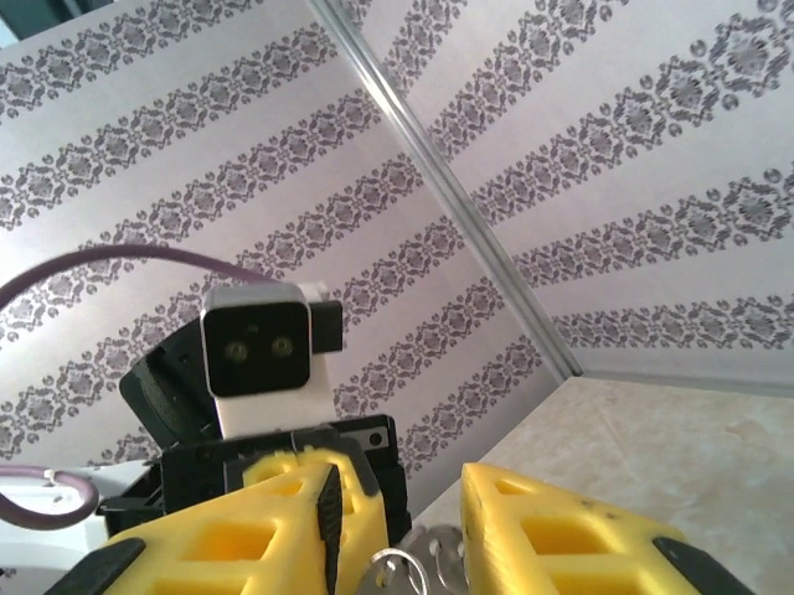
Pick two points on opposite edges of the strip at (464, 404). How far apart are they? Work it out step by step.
Physical span: about 6.2 cm
Edge pixels: (454, 392), (476, 418)
Span in the image = sqrt((476 - 454)^2 + (418 - 392)^2) = 34 px
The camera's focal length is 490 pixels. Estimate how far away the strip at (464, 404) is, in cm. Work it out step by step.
Depth = focal length * physical span / span in the image = 490 * 6.2 / 34 = 89.4 cm
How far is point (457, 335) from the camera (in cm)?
88.1
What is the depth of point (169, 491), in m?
0.19
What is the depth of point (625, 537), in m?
0.06
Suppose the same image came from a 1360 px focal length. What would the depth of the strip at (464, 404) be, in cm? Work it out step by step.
Depth = focal length * physical span / span in the image = 1360 * 6.2 / 34 = 248.0 cm
